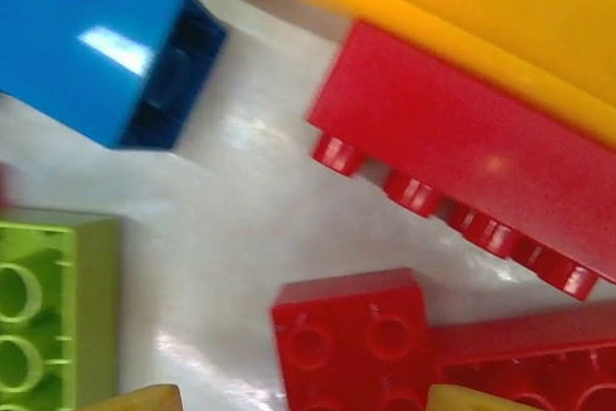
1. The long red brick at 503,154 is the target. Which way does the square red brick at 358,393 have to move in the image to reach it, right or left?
right
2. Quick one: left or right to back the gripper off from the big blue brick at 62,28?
right
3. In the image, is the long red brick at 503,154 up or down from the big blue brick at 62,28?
down
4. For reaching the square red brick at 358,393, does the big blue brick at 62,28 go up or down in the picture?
down
